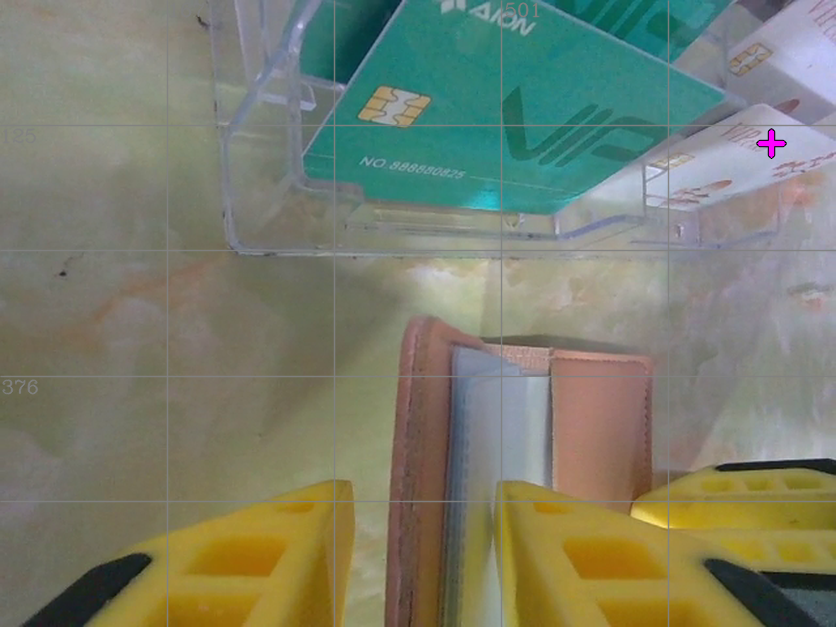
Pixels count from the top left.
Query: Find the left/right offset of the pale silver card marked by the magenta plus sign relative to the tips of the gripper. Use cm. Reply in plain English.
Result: 10.0 cm to the right, approximately.
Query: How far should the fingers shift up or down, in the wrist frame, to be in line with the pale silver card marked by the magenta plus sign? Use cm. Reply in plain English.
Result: Roughly 4.4 cm up.
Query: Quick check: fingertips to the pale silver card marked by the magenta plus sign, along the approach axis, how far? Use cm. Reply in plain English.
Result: 8.6 cm more.
